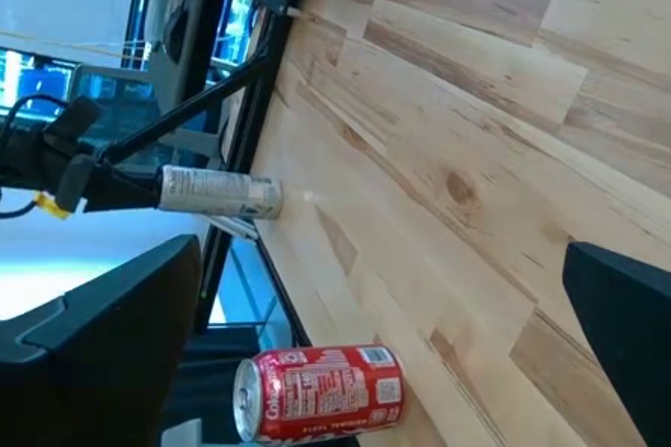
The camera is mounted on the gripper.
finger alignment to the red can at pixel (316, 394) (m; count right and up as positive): (-0.032, -0.212)
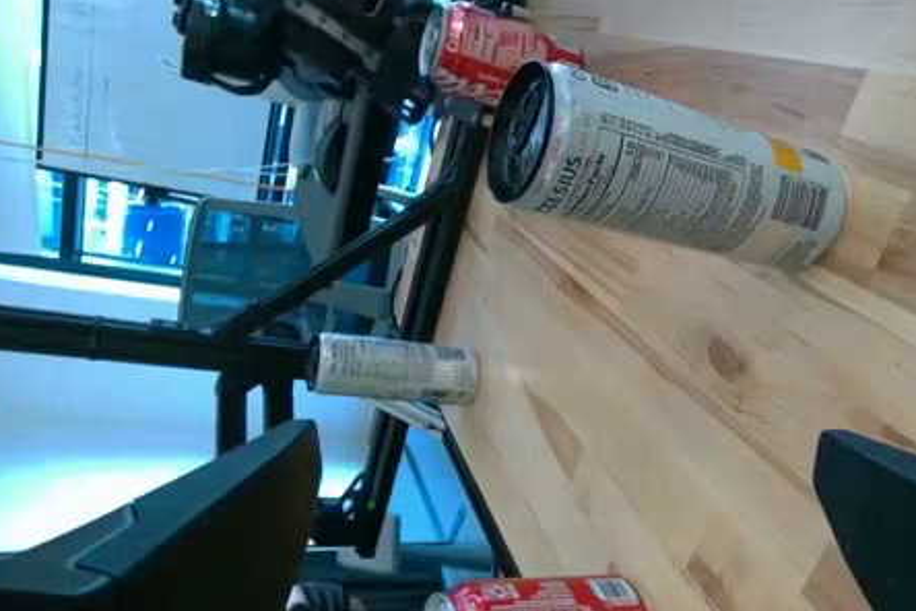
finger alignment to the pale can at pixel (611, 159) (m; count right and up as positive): (0.024, 0.031)
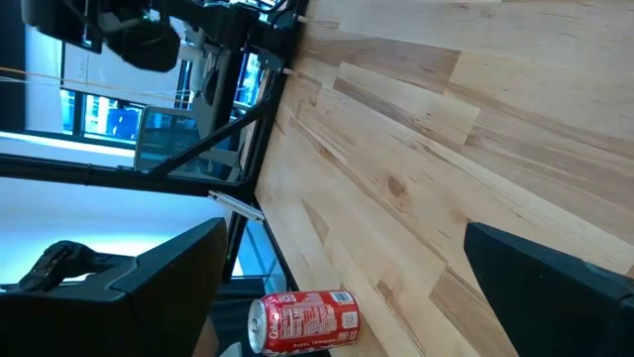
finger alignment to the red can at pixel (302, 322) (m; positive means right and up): (-0.032, -0.212)
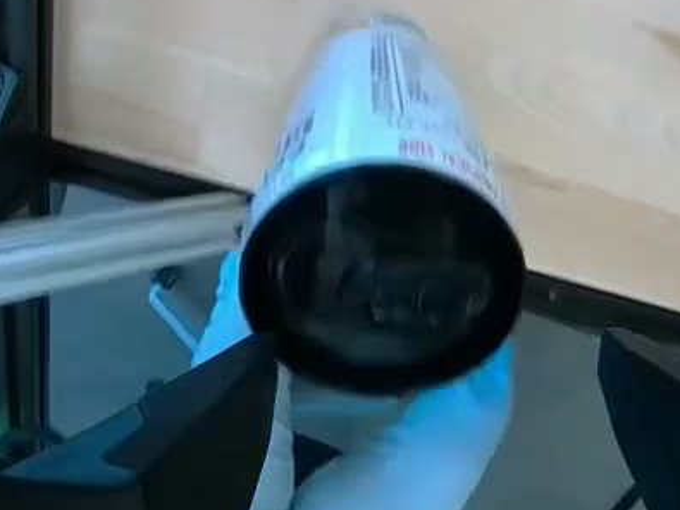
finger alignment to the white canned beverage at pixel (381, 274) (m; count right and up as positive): (-0.011, 0.015)
